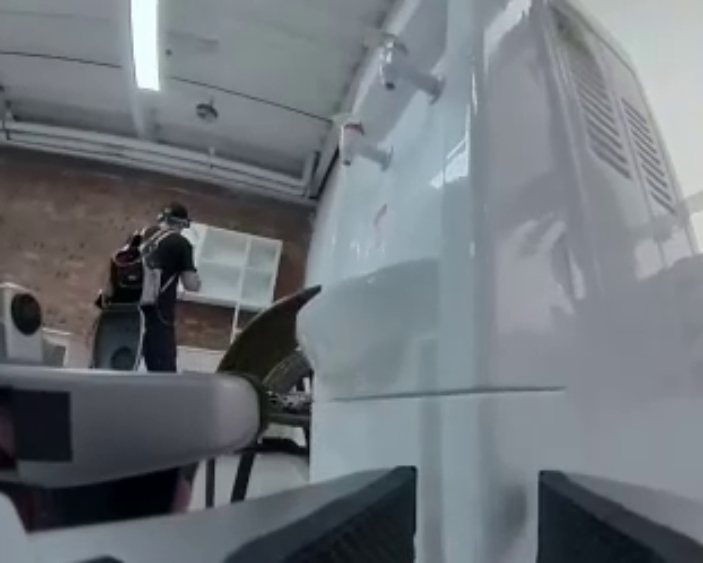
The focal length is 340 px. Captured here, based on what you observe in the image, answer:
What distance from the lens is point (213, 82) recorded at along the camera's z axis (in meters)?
2.806

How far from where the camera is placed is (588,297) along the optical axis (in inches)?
4.63

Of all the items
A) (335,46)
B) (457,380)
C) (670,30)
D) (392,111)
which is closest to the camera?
(457,380)

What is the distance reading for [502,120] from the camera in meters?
0.131

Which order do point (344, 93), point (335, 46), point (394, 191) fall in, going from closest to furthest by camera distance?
point (394, 191)
point (335, 46)
point (344, 93)

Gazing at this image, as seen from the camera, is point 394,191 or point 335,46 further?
point 335,46

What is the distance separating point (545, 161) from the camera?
5.15 inches

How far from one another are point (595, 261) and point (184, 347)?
11.081 ft

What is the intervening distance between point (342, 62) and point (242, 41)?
29.86 inches

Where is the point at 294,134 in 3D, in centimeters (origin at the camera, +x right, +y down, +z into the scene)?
(-58.2, -137.9, 330.2)

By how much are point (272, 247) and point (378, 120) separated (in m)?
3.079

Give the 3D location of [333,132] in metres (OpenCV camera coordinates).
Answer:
(-0.205, -1.302, 3.025)

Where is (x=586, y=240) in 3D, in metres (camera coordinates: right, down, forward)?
(0.100, -0.020, 0.125)

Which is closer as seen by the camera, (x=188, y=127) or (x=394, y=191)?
(x=394, y=191)

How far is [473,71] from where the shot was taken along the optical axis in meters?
0.138

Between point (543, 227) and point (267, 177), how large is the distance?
3556 millimetres

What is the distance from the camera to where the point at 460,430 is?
0.343 feet

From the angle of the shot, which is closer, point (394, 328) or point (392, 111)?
point (394, 328)

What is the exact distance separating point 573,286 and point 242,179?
370.1cm

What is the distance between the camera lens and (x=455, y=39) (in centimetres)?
15.4

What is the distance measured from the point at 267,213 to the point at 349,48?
1807mm

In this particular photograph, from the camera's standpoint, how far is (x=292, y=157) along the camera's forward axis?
11.848ft

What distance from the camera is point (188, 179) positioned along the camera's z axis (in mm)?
3541
